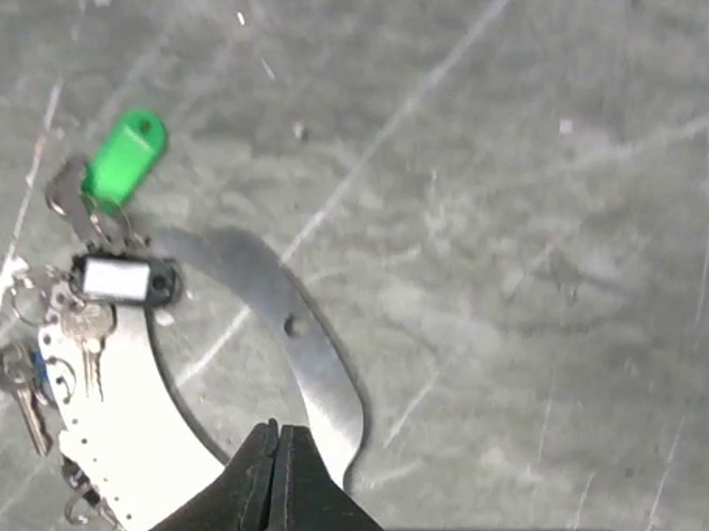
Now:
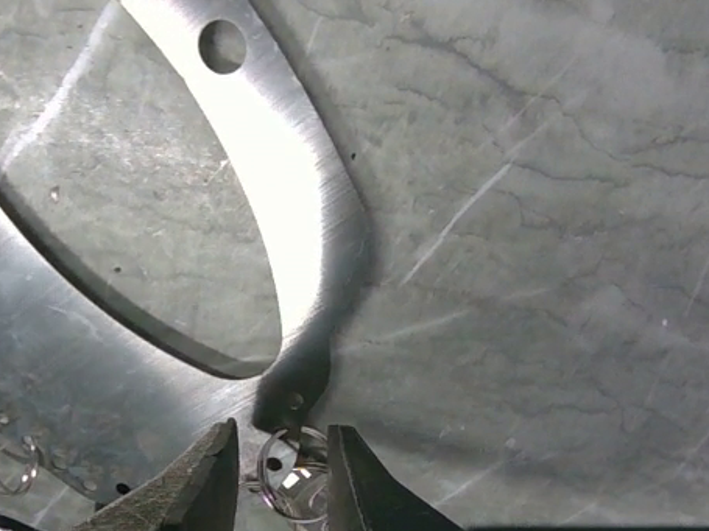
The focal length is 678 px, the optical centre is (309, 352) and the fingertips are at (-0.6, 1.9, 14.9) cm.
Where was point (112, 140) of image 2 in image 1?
[236, 371]
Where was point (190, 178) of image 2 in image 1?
[274, 389]
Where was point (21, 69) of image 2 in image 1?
[197, 338]
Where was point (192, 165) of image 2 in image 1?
[276, 383]
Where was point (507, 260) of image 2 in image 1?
[438, 432]
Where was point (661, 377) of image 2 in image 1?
[534, 503]
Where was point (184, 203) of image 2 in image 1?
[269, 403]
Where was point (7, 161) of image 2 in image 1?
[180, 382]
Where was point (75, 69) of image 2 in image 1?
[224, 337]
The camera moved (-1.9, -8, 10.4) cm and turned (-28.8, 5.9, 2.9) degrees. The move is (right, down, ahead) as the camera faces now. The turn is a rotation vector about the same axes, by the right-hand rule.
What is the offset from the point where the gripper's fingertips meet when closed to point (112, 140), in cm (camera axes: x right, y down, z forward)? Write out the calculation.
Match in image 1: (236, 371)
Lens distortion: small
Corrected for the turn = (236, 371) rotated by (28.8, -5.9, -2.9) degrees = (141, 7)
Disparity in y = 7 - 140 = -133 px
Pixels from centre = 7 - 352 = -345 px
Depth = (focal length * move down - pixels from centre * move ahead) / disparity = (678 * (-8) - (-345) * 10.4) / (-133) = (-5424 - (-3588)) / (-133) = -1836 / (-133) = 13.8 cm
Right of the camera = (x - centre x) * depth / focal length = (112 - 309) * 13.8 / 678 = -4.0 cm
Down from the camera = (y - centre y) * depth / focal length = (140 - 352) * 13.8 / 678 = -4.3 cm
Offset = (right, down, depth) - fingertips = (-4.0, -4.3, 13.8) - (-0.6, 1.9, 14.9) = (-3.4, -6.2, -1.1) cm
Between the fingers? no
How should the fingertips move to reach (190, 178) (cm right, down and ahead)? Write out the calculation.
Match in image 1: (274, 389)
Lens distortion: small
Corrected for the turn = (274, 389) rotated by (28.8, -5.9, -2.9) degrees = (187, 28)
Disparity in y = 28 - 178 = -150 px
Pixels from centre = 28 - 352 = -324 px
Depth = (focal length * move down - pixels from centre * move ahead) / disparity = (678 * (-8) - (-324) * 10.4) / (-150) = (-5424 - (-3369.6)) / (-150) = -2054.4 / (-150) = 13.7 cm
Right of the camera = (x - centre x) * depth / focal length = (190 - 309) * 13.7 / 678 = -2.4 cm
Down from the camera = (y - centre y) * depth / focal length = (178 - 352) * 13.7 / 678 = -3.5 cm
Offset = (right, down, depth) - fingertips = (-2.4, -3.5, 13.7) - (-0.6, 1.9, 14.9) = (-1.8, -5.4, -1.2) cm
Between the fingers? no
